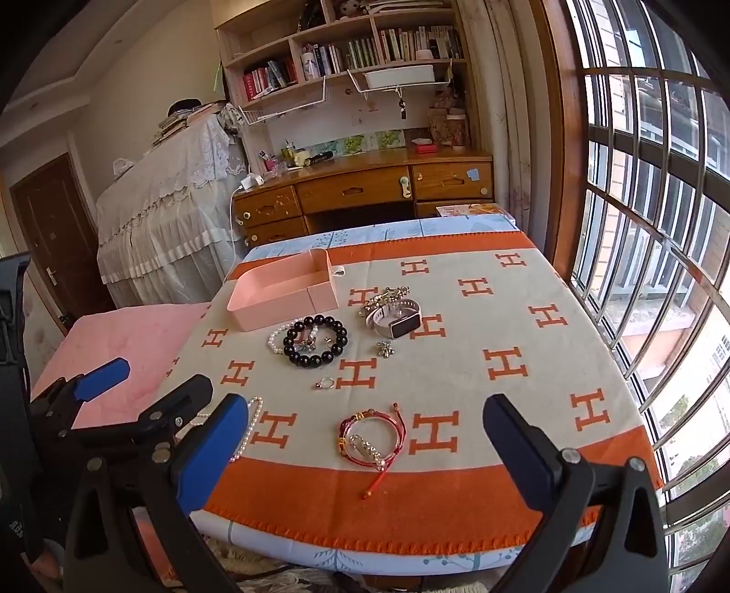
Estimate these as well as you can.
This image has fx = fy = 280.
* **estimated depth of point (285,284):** 514 mm
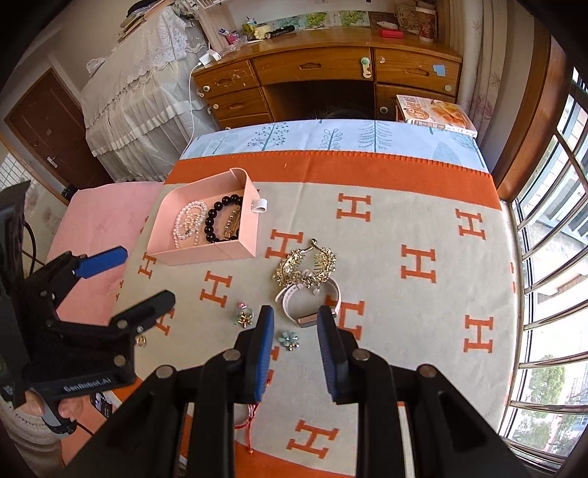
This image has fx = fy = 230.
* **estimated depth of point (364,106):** 1023 mm
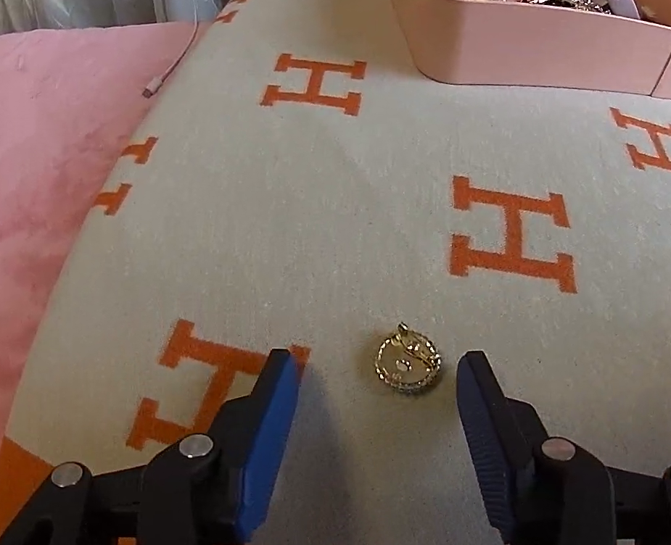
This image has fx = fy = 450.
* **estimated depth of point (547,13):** 158 mm
